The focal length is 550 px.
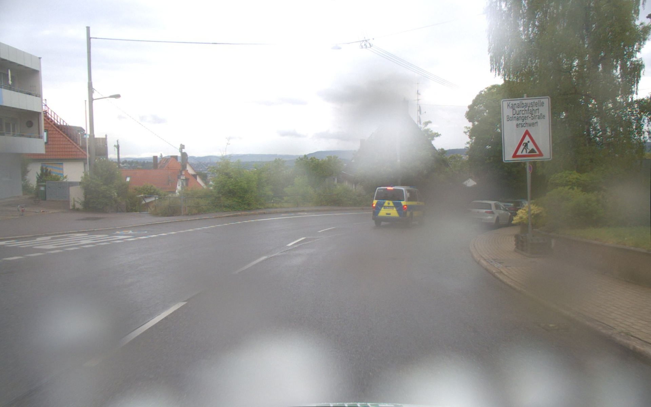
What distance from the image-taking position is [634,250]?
30.6ft

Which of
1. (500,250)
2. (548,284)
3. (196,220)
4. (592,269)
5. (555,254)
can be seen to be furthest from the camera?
(196,220)

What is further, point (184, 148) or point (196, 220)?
point (184, 148)

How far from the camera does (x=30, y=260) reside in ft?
40.2

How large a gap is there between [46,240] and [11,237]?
157cm

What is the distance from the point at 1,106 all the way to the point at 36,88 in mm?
6051

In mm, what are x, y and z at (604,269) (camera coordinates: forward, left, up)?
(10368, -5180, -1251)

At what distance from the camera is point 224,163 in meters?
34.7

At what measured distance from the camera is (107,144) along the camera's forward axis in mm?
59510

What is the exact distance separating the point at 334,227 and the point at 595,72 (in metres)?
16.4

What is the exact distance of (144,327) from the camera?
639 cm

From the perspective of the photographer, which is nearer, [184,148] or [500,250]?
[500,250]

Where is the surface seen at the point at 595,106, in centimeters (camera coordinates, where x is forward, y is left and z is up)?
(2995, -1446, 488)

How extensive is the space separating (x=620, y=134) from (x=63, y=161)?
4548 centimetres

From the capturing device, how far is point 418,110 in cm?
5520

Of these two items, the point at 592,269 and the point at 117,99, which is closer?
the point at 592,269

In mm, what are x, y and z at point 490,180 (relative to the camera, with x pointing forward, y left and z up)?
(61714, -18014, 2057)

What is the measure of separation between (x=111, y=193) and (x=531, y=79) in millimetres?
26329

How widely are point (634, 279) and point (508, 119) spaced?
20.6 ft

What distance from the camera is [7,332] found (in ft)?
20.3

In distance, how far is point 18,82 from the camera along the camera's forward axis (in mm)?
38715

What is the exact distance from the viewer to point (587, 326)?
6.85 metres

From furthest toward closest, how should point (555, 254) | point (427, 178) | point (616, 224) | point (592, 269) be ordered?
point (427, 178) > point (616, 224) > point (555, 254) > point (592, 269)
